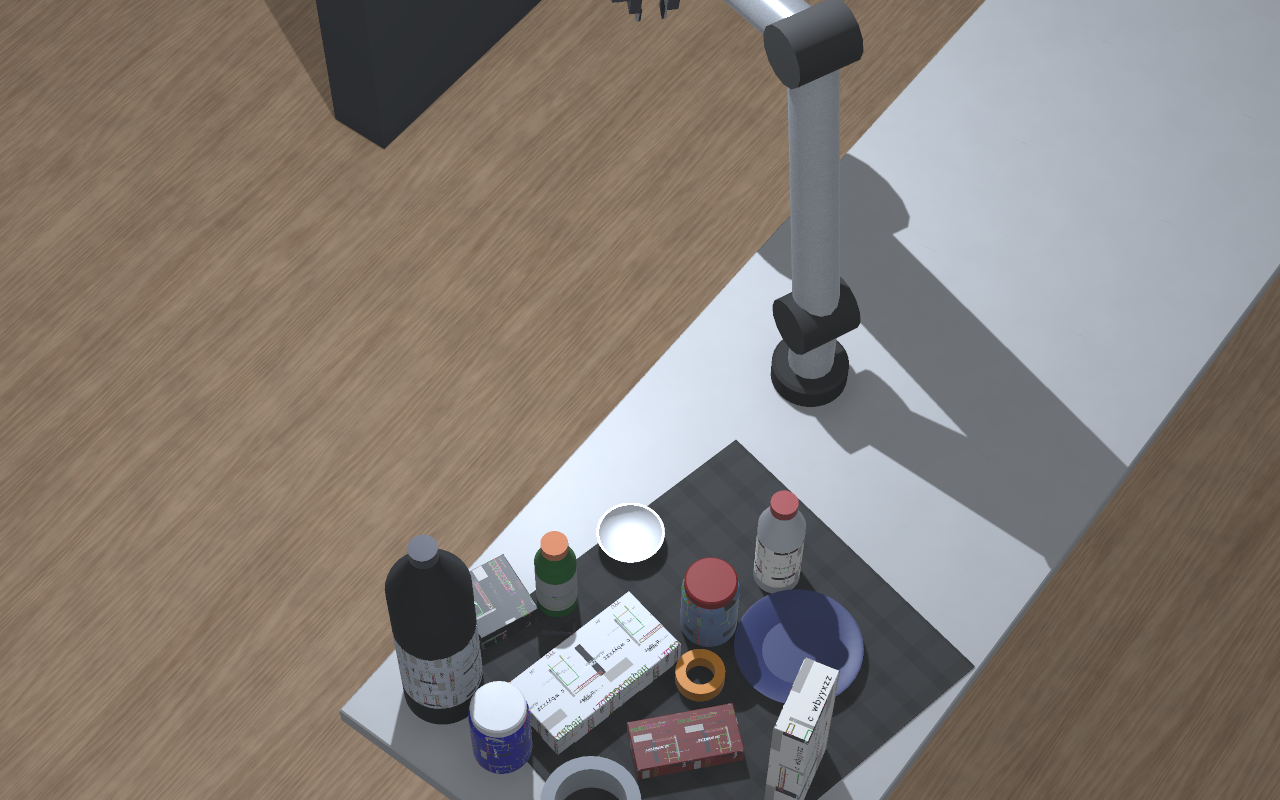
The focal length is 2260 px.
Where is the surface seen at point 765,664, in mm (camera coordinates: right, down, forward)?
(138, 291, 2479)

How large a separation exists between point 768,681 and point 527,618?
274mm

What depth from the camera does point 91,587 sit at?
10.823 feet

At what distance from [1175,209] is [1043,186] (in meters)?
0.166

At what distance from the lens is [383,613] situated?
10.754 ft

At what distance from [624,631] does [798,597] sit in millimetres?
203

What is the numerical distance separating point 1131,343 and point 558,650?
809mm

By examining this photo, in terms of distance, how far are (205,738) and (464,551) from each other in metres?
0.462

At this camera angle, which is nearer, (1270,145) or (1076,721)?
(1270,145)

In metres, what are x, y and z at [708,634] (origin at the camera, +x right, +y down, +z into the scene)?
(0.075, 0.256, 2.464)

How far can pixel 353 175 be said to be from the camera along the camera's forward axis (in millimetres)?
3721

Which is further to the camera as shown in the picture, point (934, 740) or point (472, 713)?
point (934, 740)

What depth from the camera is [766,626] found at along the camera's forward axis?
2.502 metres

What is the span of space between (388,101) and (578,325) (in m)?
0.497

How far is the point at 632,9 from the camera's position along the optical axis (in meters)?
2.598

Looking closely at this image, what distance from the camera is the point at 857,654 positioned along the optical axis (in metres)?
2.475

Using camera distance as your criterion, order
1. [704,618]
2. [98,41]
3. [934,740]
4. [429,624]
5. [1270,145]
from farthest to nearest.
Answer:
[98,41] → [934,740] → [1270,145] → [704,618] → [429,624]

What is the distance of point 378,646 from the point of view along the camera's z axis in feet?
10.658

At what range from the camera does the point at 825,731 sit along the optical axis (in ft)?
7.726

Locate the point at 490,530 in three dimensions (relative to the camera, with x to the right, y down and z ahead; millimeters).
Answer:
(-222, 194, 3354)

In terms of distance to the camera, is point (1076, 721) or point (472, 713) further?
point (1076, 721)

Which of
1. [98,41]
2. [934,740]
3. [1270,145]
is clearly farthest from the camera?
[98,41]

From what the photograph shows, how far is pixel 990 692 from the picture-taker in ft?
10.542
